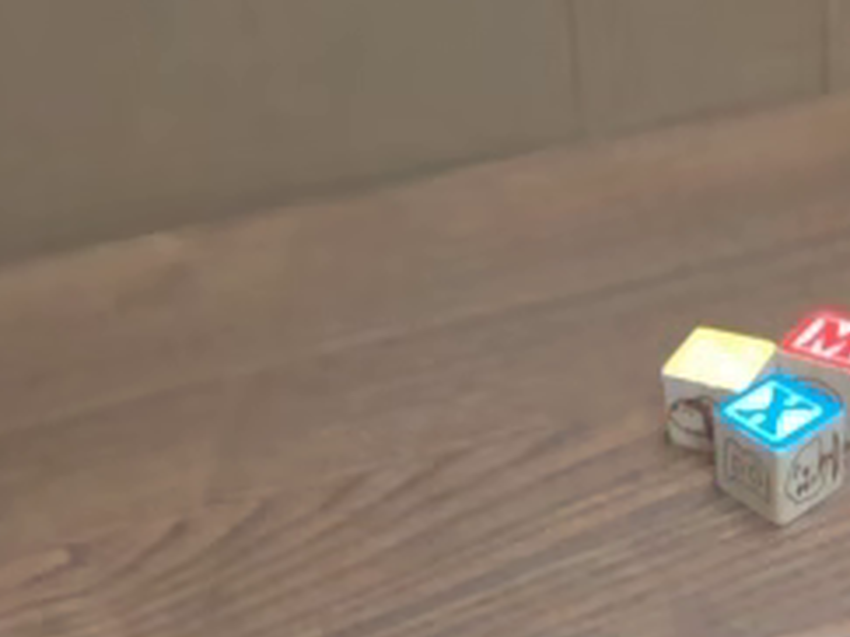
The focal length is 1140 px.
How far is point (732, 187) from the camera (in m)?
0.56
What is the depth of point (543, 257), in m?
0.52
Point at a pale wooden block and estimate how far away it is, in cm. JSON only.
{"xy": [781, 421], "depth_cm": 34.6}
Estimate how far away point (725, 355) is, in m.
0.38
